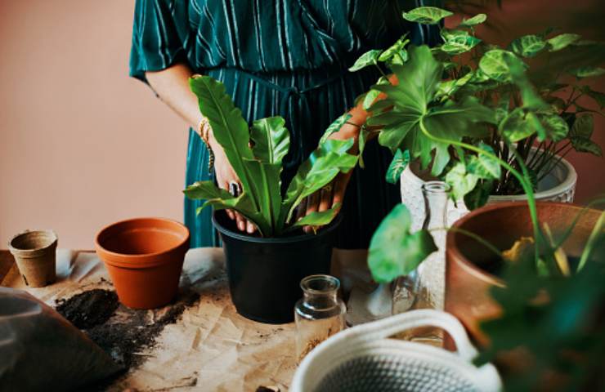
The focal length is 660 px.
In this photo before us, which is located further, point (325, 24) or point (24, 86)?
point (24, 86)

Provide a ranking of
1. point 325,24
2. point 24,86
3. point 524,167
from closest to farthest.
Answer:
point 524,167
point 325,24
point 24,86

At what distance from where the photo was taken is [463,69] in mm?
1055

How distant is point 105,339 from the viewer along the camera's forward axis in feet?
3.64

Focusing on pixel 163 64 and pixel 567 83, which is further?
pixel 163 64

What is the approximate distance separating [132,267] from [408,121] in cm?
56

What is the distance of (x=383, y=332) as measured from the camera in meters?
0.74

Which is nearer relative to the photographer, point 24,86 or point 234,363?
point 234,363

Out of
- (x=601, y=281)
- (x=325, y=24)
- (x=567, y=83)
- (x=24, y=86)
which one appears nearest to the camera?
(x=601, y=281)

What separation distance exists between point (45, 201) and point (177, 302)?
67.3 inches

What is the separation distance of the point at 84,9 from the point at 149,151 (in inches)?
22.6

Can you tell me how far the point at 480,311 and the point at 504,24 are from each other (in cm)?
39

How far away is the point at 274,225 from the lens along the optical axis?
1.13 m

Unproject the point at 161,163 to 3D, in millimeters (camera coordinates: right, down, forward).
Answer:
(-560, -128, 2635)

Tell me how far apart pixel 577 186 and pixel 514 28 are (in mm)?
1657

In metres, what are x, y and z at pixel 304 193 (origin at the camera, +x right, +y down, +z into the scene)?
(0.00, 0.00, 1.11)

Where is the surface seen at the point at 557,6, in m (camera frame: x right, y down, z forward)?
(0.15, -0.11, 0.38)

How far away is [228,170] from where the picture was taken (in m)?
1.36

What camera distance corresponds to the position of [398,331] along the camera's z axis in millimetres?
749

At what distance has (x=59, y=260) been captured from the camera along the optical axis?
4.46 ft

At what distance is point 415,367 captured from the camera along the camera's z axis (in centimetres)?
73

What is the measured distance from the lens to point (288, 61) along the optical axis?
1.48m

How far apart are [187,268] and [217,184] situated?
21 cm
